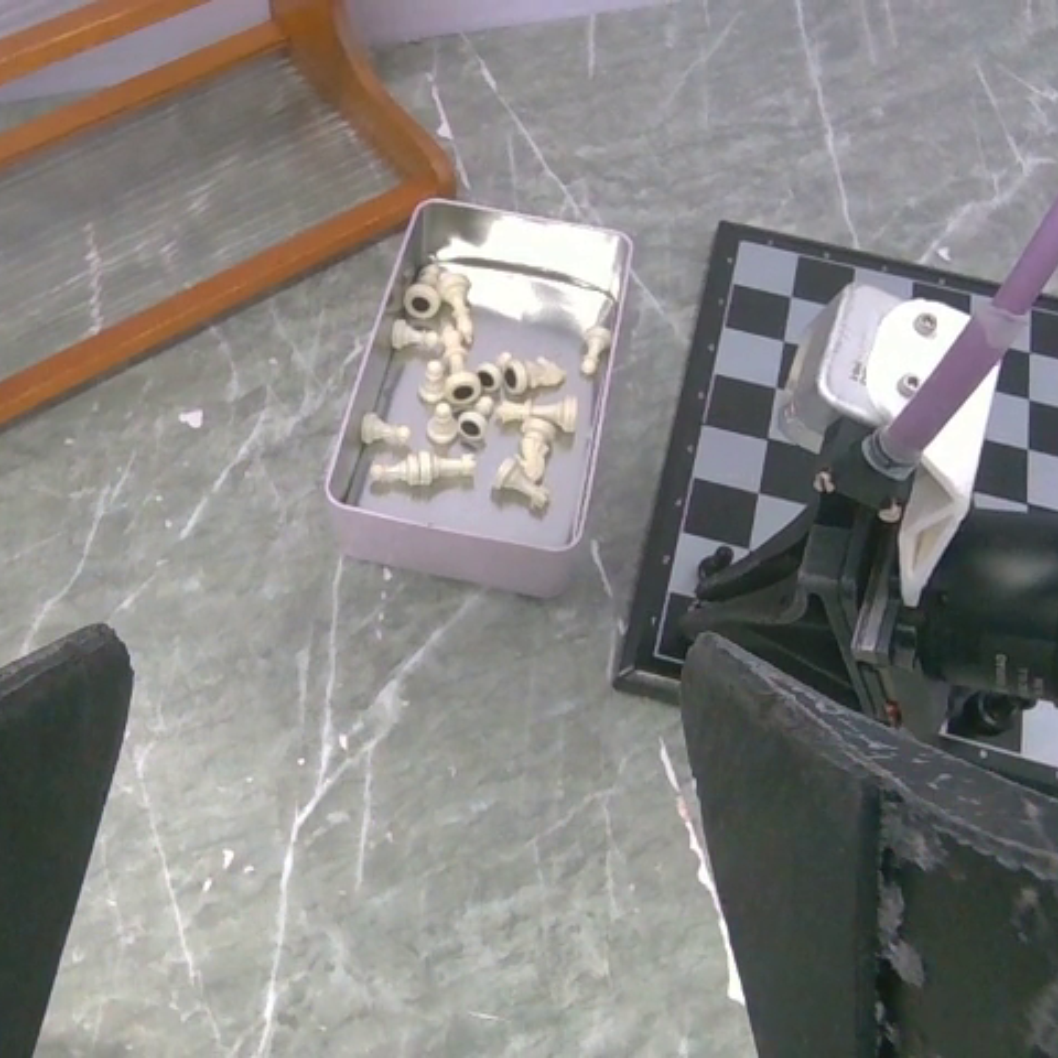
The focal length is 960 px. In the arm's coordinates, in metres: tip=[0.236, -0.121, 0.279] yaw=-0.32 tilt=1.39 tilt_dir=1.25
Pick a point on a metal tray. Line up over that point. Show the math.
Metal tray: at (543, 265)
Going straight down, the gripper lands at: (410, 895)
Error right in the image ≈ 0.064 m
Error up in the image ≈ 0.326 m
Image right, in the arm's axes = (cos(yaw), sin(yaw)) = (cos(-0.32), sin(-0.32)) = (0.949, -0.315)
Image up, in the arm's axes = (-sin(yaw), cos(yaw)) = (0.315, 0.949)
Move = error right × image right + error up × image up = 0.064 × (0.949, -0.315) + 0.326 × (0.315, 0.949) = (0.163, 0.289) m
Target = tip + move = (0.236, -0.121) + (0.163, 0.289) = (0.399, 0.168) m
Length of the move = √(0.163² + 0.289²) = 0.332 m
Lined up to begin with (within 0.02 m)? 0.332 ≥ 0.02, so no
